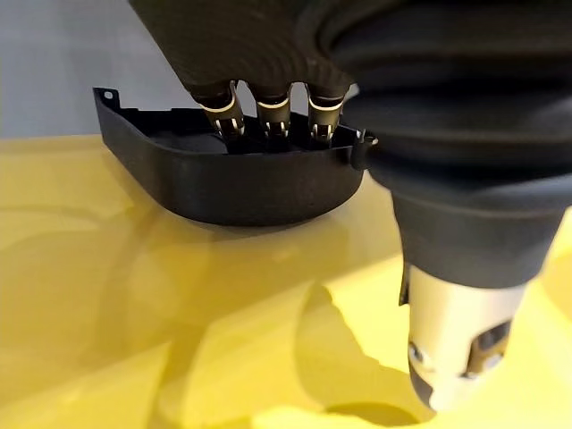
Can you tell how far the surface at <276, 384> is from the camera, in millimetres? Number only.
111
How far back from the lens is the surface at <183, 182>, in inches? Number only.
5.9
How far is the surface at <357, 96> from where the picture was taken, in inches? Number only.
2.5
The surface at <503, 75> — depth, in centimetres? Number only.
4.3
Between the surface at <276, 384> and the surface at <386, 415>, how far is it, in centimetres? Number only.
4.3
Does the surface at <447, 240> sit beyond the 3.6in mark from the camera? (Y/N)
N.
